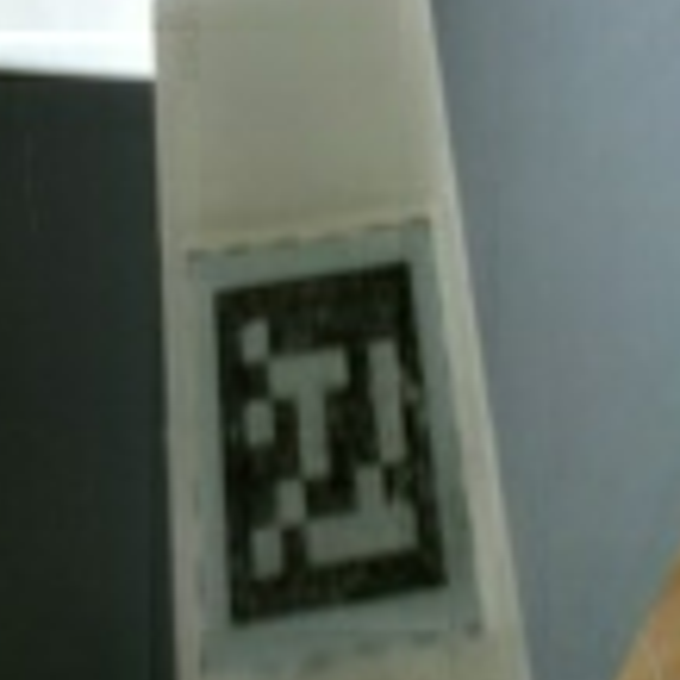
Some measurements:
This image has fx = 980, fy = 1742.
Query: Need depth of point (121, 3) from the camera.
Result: approx. 17 cm
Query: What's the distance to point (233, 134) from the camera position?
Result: approx. 9 cm
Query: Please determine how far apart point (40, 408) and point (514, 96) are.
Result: approx. 13 cm
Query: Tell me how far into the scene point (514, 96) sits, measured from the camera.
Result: approx. 24 cm
